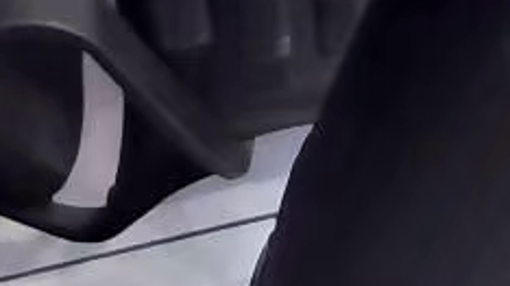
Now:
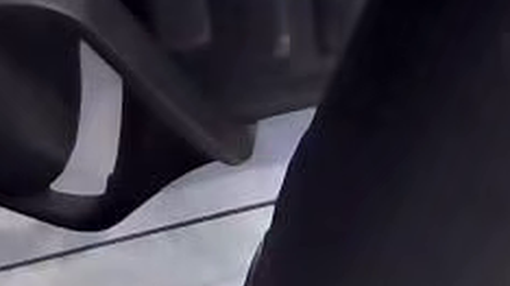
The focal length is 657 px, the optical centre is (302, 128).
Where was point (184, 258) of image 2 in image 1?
[181, 270]
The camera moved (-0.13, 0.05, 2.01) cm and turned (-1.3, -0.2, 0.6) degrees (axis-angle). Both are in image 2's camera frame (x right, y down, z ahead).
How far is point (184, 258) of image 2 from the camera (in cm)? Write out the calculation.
Match in image 1: (181, 270)
Lens distortion: small
With the camera's turn undone = (181, 270) rotated by (1.3, 0.2, -0.6) degrees = (185, 256)
Disparity in y = 256 - 258 = -2 px, too small to triangulate
Estimated depth ≈ 82.3 cm
